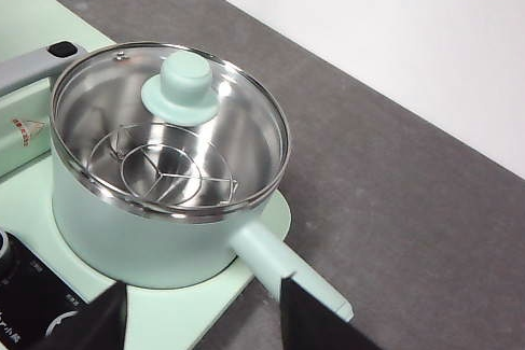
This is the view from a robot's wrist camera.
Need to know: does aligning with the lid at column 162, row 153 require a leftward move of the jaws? yes
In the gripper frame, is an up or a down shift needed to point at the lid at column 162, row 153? down
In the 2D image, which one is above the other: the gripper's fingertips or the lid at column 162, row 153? the lid at column 162, row 153
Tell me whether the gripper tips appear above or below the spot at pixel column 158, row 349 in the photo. above
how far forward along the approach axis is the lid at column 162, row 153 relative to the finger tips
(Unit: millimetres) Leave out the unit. 242
